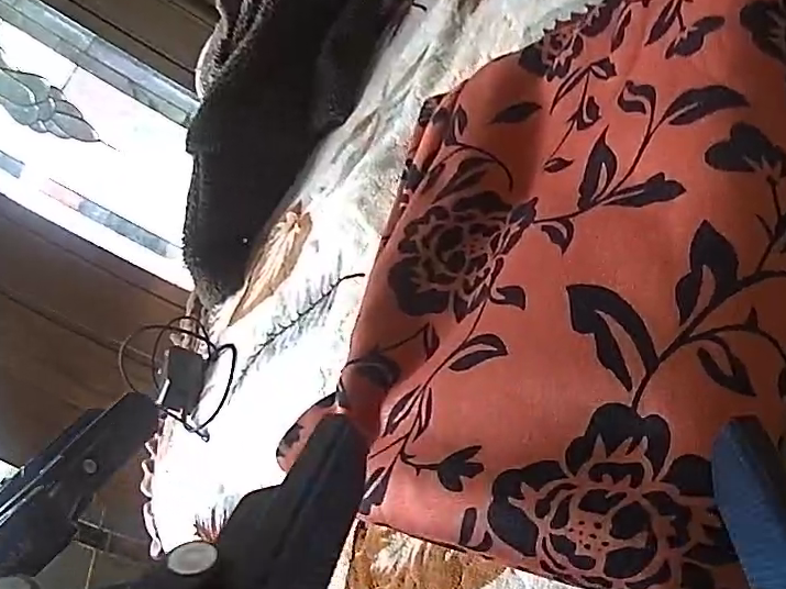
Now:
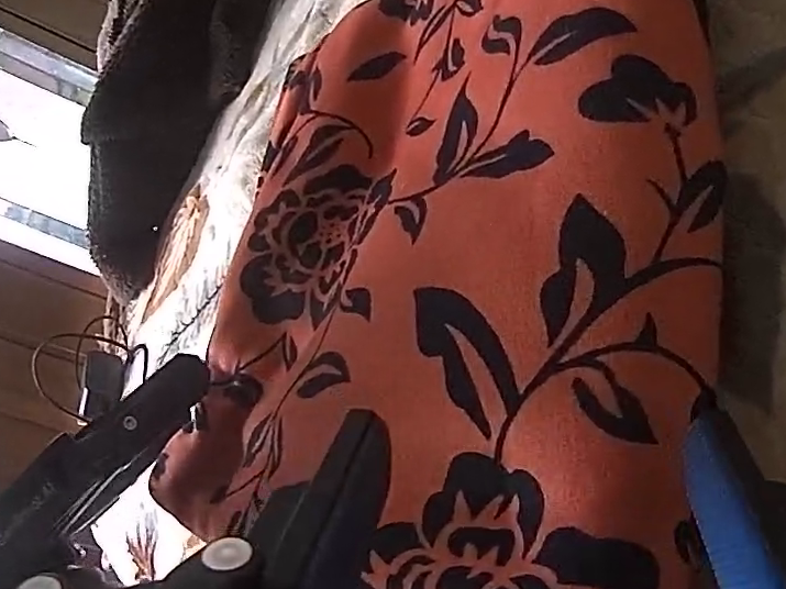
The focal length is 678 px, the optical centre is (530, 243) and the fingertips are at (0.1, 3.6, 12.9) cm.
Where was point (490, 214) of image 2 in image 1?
[633, 232]
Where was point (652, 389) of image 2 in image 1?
[754, 359]
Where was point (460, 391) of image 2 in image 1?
[608, 357]
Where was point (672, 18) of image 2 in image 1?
[773, 97]
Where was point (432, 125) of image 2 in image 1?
[571, 165]
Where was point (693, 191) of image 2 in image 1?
[784, 225]
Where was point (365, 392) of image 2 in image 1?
[520, 362]
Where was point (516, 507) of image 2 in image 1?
[644, 445]
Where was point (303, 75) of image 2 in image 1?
[446, 112]
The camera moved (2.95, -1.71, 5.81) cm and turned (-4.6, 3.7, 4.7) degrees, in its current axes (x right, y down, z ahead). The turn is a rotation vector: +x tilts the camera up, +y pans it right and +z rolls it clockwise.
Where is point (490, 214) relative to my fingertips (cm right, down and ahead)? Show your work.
In image 1: (633, 232)
Lens distortion: small
Without the rotation = (633, 232) rotated by (4.6, -3.7, -4.7) degrees = (586, 171)
Parallax in x = 586 - 490 = 96 px
Pixels from centre = 586 - 530 = 56 px
Depth = (focal length × move right - pixels from centre × move ahead) / parallax = (678 × 2.95 - 56 × 5.81) / 96 = (2000.1 - 325.36) / 96 = 1674.74 / 96 = 17.4 cm
Right of the camera = (x - centre x) × depth / focal length = (490 - 530) × 17.4 / 678 = -1.0 cm
Down from the camera = (y - centre y) × depth / focal length = (214 - 243) × 17.4 / 678 = -0.7 cm
Offset = (right, down, depth) - fingertips = (-1.0, -0.7, 17.4) - (0.1, 3.6, 12.9) = (-1.1, -4.3, 4.5) cm
If I closed now, would that point be between the fingertips? no
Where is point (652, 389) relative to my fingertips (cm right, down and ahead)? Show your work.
In image 1: (754, 359)
Lens distortion: small
Without the rotation = (754, 359) rotated by (4.6, -3.7, -4.7) degrees = (711, 286)
Parallax in y = 286 - 389 = -103 px
Pixels from centre = 286 - 243 = 43 px
Depth = (focal length × move down - pixels from centre × move ahead) / parallax = (678 × (-1.71) - 43 × 5.81) / (-103) = (-1159.38 - 249.83) / (-103) = -1409.21 / (-103) = 13.7 cm
Right of the camera = (x - centre x) × depth / focal length = (652 - 530) × 13.7 / 678 = 2.5 cm
Down from the camera = (y - centre y) × depth / focal length = (389 - 243) × 13.7 / 678 = 3.0 cm
Offset = (right, down, depth) - fingertips = (2.5, 3.0, 13.7) - (0.1, 3.6, 12.9) = (2.4, -0.6, 0.8) cm
If I closed now, would that point be between the fingertips? maybe
